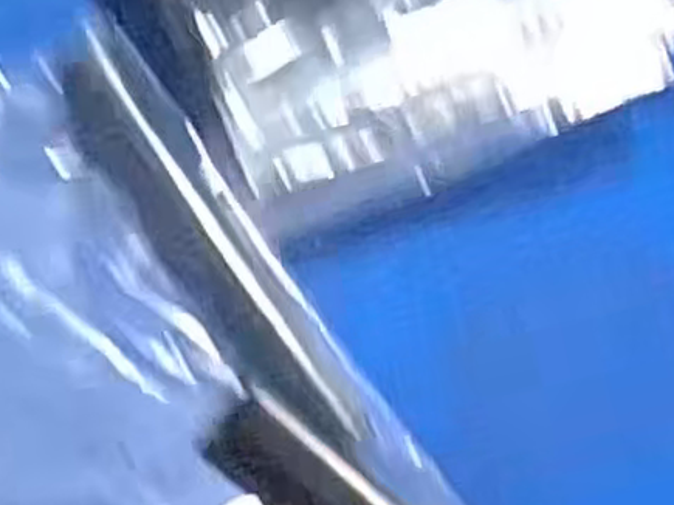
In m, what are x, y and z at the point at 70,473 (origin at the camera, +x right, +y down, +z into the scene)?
(-0.106, 0.088, 0.433)

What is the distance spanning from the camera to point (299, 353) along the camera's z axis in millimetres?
459

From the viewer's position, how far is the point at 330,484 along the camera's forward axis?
0.941ft

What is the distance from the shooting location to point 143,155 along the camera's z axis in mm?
509

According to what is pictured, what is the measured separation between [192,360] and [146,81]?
14.4cm

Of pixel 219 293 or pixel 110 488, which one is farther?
pixel 219 293

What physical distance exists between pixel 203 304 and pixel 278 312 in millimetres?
39

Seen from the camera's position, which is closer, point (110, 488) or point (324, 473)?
point (324, 473)

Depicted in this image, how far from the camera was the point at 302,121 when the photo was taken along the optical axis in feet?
1.576

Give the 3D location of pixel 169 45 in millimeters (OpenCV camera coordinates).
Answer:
(-81, -100, 530)

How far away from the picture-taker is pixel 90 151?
51.7 cm

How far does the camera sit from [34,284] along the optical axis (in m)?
0.482

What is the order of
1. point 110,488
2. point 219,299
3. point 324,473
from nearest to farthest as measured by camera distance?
point 324,473 → point 110,488 → point 219,299

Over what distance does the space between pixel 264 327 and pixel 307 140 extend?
84 millimetres

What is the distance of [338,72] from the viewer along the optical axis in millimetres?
491

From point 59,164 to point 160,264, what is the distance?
0.072 metres

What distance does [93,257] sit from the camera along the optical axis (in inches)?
19.39

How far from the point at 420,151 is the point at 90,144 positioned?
0.511 ft

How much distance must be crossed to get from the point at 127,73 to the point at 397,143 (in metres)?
0.136

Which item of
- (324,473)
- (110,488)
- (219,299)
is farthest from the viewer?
(219,299)

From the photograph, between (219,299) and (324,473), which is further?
(219,299)

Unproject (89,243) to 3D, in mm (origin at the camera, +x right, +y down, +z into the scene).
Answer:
(-113, -4, 496)

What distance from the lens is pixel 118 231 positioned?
50.0 cm
